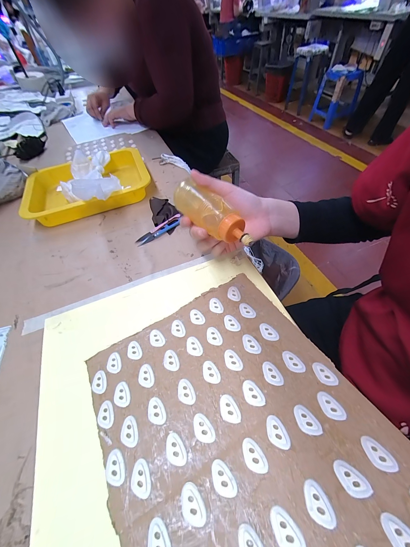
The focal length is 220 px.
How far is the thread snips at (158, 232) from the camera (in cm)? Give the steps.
Edges: (136, 244), (181, 217)
Actual span ~ 9.7 cm
Apparent span = sqrt((181 - 136)**2 + (244 - 217)**2) = 52 px
Distance = focal length * actual span / apparent span = 220 * 9.7 / 52 = 41.0 cm
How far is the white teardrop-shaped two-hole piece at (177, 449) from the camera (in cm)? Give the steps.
Edges: (171, 432), (179, 466)
Actual span ~ 3.2 cm
Apparent span = sqrt((179 - 171)**2 + (466 - 432)**2) = 35 px
Distance = focal length * actual span / apparent span = 220 * 3.2 / 35 = 20.1 cm
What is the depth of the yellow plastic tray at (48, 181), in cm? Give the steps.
Edges: (19, 209), (150, 175)
Actual span ~ 30.4 cm
Apparent span = sqrt((150 - 19)**2 + (209 - 175)**2) = 135 px
Distance = focal length * actual span / apparent span = 220 * 30.4 / 135 = 49.5 cm
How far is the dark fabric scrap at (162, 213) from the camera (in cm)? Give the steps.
Edges: (154, 226), (178, 211)
Actual span ~ 5.6 cm
Apparent span = sqrt((178 - 154)**2 + (226 - 211)**2) = 28 px
Distance = focal length * actual span / apparent span = 220 * 5.6 / 28 = 44.0 cm
